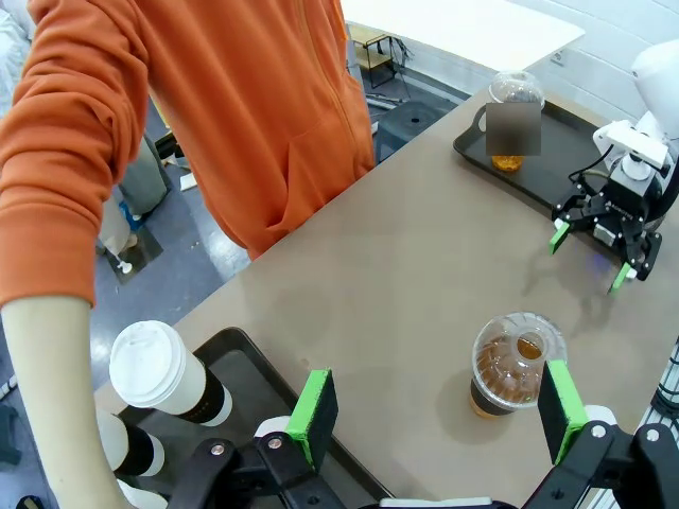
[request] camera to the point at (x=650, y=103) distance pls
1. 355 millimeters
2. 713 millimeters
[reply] 1
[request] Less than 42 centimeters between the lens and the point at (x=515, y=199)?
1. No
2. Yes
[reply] 1
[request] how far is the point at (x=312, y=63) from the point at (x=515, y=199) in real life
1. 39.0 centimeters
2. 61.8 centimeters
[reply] 1
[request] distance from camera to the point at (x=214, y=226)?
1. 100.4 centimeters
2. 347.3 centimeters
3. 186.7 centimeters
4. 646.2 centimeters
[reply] 3
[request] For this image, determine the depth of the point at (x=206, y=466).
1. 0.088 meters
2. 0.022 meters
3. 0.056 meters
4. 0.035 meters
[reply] 1
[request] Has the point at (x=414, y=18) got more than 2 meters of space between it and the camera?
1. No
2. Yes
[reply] 1
